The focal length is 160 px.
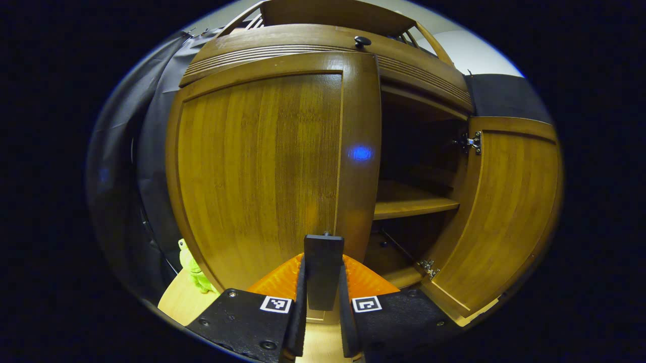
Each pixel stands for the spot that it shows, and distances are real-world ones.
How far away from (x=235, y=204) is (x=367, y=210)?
141 millimetres

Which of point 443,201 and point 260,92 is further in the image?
point 443,201

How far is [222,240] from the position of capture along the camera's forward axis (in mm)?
179

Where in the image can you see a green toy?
(192, 264)

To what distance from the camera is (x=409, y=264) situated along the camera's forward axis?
38.3cm

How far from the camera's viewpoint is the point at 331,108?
0.407 feet

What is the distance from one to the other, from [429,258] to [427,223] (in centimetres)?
11.0

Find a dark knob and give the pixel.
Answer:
[362,40]

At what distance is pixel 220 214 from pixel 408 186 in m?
0.419

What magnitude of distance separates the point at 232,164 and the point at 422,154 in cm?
41.6

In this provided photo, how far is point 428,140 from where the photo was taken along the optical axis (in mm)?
326

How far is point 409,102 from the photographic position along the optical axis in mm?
193

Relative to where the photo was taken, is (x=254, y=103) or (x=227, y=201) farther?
(x=227, y=201)

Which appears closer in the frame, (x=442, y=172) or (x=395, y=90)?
(x=395, y=90)

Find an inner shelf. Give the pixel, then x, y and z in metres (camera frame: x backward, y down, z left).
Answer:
(414, 204), at (-0.252, 0.041, -0.161)

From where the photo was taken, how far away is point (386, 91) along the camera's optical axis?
0.165 meters

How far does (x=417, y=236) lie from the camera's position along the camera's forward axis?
0.382 metres

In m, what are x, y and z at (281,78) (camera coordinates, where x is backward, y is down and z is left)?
(-0.117, -0.111, 0.038)

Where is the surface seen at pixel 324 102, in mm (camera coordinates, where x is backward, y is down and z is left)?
(-123, -80, -1)

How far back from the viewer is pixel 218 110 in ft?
0.428
